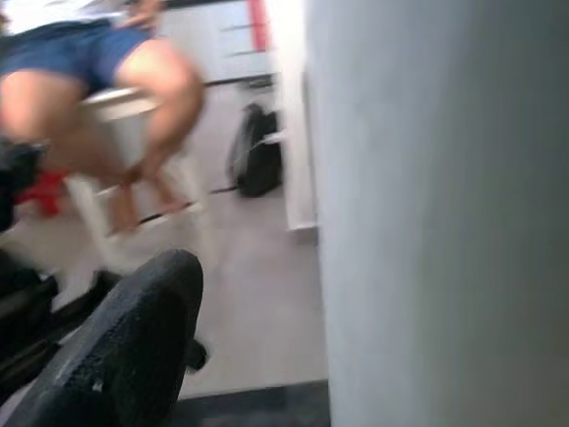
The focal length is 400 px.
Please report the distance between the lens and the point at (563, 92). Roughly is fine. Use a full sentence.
From where the picture was taken, the point at (563, 92) is about 8 cm away.

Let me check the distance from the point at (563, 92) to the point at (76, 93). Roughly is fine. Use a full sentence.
A string stretched from the point at (563, 92) to the point at (76, 93) would measure 99 cm.

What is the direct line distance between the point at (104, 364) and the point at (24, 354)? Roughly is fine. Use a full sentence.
The direct distance between the point at (104, 364) and the point at (24, 354) works out to 16 cm.

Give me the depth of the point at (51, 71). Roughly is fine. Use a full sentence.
The distance from the camera to the point at (51, 71) is 87 cm.

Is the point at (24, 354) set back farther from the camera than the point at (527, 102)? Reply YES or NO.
YES

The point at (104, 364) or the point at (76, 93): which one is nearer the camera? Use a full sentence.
Of the point at (104, 364) and the point at (76, 93), the shallower in depth is the point at (104, 364).

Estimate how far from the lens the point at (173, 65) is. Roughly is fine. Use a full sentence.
In camera coordinates, the point at (173, 65) has a depth of 89 cm.

